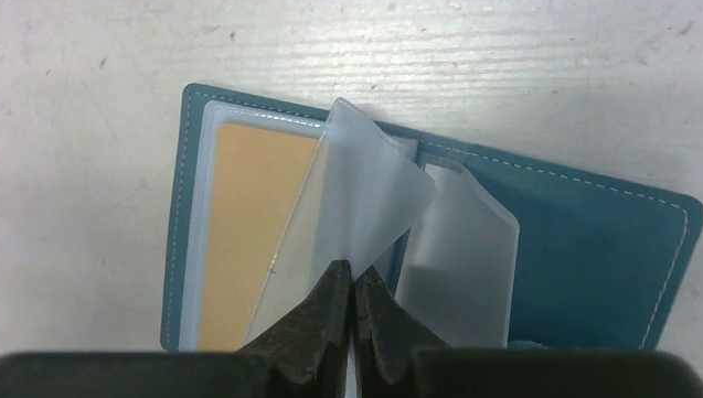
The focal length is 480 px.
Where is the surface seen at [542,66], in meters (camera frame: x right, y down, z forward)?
(0.054, -0.038, 0.136)

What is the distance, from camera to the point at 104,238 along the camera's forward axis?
7.59 inches

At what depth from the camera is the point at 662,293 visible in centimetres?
13.5

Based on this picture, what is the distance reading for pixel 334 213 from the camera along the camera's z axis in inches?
5.99

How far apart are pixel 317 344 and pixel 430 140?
84 mm

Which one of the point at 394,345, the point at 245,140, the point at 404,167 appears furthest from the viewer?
the point at 245,140

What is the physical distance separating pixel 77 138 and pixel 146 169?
0.107 feet

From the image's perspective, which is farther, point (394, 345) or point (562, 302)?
point (562, 302)

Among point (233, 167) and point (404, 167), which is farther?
point (233, 167)

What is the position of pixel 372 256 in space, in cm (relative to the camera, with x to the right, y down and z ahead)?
(0.6, 1.8, 14.6)

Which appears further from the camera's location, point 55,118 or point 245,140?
point 55,118

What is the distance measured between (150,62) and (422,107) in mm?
98

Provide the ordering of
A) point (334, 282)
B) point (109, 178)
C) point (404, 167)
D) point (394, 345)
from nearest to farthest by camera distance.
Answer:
1. point (394, 345)
2. point (334, 282)
3. point (404, 167)
4. point (109, 178)

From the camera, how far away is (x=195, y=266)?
0.180 m

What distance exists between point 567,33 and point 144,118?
144 mm

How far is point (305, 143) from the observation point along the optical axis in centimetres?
15.7

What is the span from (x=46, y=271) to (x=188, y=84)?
10.8cm

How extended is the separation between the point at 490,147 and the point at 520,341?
6.1 centimetres

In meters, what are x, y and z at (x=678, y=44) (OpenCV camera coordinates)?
(0.087, -0.041, 0.126)

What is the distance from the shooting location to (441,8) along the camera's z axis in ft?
0.464

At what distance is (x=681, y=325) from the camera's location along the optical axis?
0.136 meters

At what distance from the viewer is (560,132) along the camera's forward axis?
0.452 feet

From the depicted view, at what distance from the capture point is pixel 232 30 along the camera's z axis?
162 millimetres
